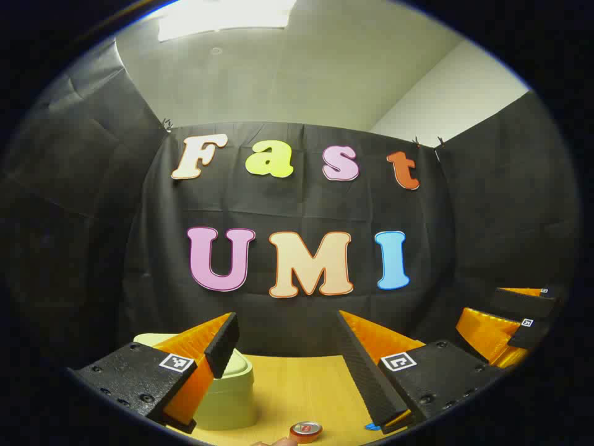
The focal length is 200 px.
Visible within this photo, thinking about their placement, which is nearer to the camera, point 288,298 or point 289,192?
point 288,298

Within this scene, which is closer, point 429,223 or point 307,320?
point 307,320

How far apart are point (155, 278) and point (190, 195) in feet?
1.44

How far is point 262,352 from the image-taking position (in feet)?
1.97

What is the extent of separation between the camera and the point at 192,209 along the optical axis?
28.65 inches

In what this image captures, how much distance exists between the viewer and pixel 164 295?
0.62m

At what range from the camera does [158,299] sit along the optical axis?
614 mm

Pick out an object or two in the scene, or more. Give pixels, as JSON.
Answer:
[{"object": "pale green bin", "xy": [228, 390]}, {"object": "wooden desktop", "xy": [299, 384]}, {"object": "pop can", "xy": [305, 430]}]

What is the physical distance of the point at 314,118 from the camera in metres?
2.01

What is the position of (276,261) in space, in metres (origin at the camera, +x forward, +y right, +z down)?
(0.694, -0.075, 0.160)

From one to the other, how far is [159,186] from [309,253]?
765mm

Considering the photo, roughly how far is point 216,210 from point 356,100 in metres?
2.04

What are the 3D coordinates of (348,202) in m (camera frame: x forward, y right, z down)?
(0.796, 0.215, -0.099)

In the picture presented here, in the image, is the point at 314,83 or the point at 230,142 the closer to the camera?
the point at 230,142

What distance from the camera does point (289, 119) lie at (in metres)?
2.04

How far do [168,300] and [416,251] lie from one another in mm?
1065

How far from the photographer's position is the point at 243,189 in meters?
0.78

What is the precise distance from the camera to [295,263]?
695mm
